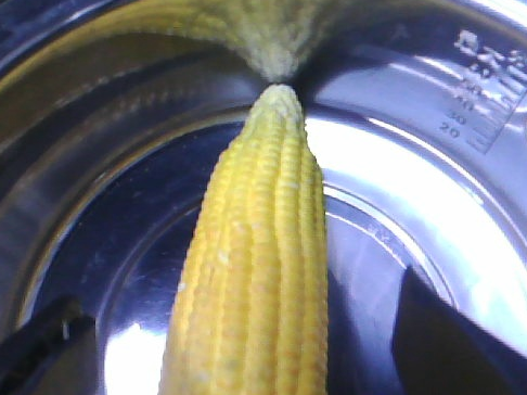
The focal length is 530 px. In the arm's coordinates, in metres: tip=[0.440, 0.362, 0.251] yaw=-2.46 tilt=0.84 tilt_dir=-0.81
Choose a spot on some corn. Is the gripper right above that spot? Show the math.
Corn: pixel (242, 385)
Where the gripper would land: (244, 330)
Gap right in the picture ~ 0.000 m
Gap up in the picture ~ -0.011 m
Picture right, in the arm's axes = (cos(yaw), sin(yaw)) = (cos(-2.46), sin(-2.46)) = (-0.777, -0.630)
Picture up, in the arm's axes = (-sin(yaw), cos(yaw)) = (0.630, -0.777)
Move = gap right * picture right + gap up * picture up = 0.000 * (-0.777, -0.630) + (-0.011) * (0.630, -0.777) = (-0.007, 0.009) m
Target = tip + move = (0.440, 0.362) + (-0.007, 0.009) = (0.433, 0.371) m
Distance to move = sqrt((-0.007)**2 + 0.009**2) = 0.011 m
Lined up (within 0.02 m)? 0.011 < 0.02, so yes
